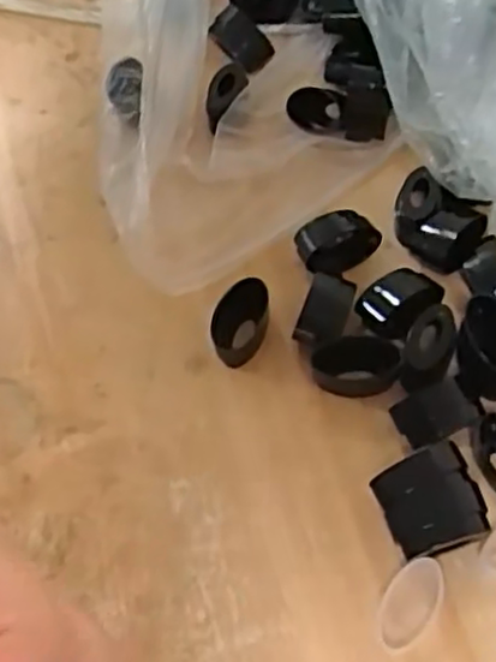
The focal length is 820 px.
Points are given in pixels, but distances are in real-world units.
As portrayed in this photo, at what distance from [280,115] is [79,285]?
0.12 metres

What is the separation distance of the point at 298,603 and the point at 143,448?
0.272 feet

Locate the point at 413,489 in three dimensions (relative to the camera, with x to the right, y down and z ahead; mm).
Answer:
(58, 55, 282)

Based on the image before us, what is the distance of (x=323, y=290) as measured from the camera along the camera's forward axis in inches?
13.05

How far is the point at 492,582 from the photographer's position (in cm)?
27.8

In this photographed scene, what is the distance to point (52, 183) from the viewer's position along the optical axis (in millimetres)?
387

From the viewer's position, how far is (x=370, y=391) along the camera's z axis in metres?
0.32

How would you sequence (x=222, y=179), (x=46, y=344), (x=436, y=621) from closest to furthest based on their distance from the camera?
1. (x=436, y=621)
2. (x=46, y=344)
3. (x=222, y=179)

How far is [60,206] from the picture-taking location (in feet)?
1.25

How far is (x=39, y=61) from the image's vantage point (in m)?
0.43

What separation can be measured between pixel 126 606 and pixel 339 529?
0.08m

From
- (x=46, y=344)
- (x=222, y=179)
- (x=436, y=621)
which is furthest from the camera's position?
(x=222, y=179)

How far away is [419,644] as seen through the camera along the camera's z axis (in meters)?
0.27

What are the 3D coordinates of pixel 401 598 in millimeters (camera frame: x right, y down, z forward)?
(52, 91, 276)

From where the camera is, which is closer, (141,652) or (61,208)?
(141,652)

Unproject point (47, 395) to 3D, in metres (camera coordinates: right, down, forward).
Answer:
(-0.078, 0.025, 0.331)

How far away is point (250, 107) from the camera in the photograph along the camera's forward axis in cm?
38.2

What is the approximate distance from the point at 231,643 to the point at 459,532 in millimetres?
85

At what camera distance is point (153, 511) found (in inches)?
11.98

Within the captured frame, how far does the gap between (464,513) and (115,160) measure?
221 mm

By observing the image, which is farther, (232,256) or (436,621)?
(232,256)

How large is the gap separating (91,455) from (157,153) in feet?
0.46

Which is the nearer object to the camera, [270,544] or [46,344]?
[270,544]
